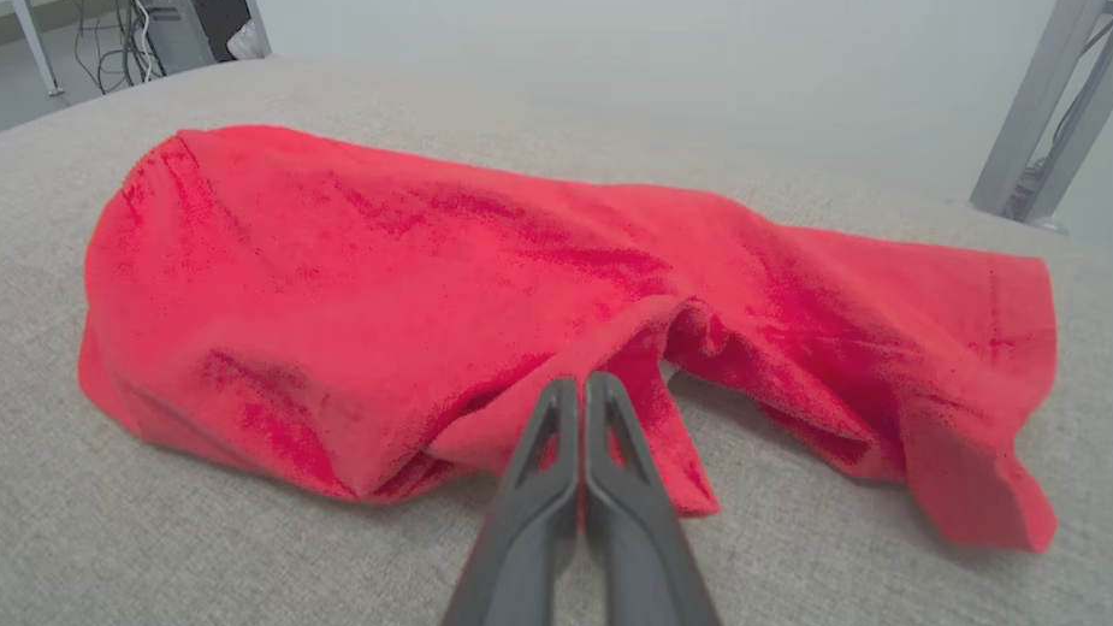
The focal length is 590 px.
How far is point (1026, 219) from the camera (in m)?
0.532
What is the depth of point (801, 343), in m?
0.160
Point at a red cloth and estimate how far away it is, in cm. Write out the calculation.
Location: (350, 295)
Edge pixels: (85, 279), (1023, 421)
Span in pixels = √((1023 − 85)² + (421 − 279)²) = 949 px
True span ≈ 26.7 cm
Depth = focal length × true span ÷ span in pixels = 590 × 26.7 ÷ 949 = 16.6 cm
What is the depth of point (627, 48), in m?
0.618
